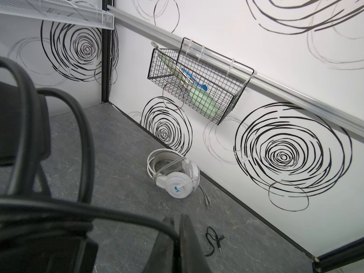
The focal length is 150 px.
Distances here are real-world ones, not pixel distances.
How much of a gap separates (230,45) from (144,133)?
1.663ft

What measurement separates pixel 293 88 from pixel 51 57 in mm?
879

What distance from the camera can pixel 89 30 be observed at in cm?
66.8

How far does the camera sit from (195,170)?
1.806 feet

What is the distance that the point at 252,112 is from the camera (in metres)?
0.54

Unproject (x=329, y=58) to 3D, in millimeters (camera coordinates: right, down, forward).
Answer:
(368, -182, 396)

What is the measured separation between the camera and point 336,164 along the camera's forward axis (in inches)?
18.41

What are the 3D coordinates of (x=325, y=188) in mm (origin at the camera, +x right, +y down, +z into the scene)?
(453, 152, 501)

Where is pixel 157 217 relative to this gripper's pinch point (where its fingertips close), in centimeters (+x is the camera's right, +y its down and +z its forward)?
(-7.4, 18.9, 38.8)

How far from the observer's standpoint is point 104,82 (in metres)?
0.84

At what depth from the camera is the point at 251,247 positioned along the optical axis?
51.4cm

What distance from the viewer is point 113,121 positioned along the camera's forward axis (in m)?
0.75

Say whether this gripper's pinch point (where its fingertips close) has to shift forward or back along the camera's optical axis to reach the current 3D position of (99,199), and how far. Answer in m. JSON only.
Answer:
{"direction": "forward", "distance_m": 0.367}

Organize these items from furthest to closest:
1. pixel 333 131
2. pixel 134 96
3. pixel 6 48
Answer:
pixel 134 96 > pixel 6 48 > pixel 333 131

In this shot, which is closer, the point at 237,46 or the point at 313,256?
the point at 237,46

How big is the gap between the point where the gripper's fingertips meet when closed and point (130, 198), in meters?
0.46

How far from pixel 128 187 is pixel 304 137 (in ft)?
1.92

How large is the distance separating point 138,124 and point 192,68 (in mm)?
430

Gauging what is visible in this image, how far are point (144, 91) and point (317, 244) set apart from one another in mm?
907

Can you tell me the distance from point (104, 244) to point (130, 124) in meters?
0.52

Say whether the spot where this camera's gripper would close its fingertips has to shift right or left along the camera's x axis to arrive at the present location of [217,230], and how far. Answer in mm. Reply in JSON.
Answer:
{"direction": "right", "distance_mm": 122}

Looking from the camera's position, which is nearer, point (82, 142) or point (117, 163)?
point (82, 142)

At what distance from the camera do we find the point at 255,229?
1.865ft

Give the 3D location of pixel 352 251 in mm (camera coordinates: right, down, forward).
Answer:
(530, 334, 501)

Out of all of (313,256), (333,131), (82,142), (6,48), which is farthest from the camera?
(313,256)

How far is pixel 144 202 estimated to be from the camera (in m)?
0.50
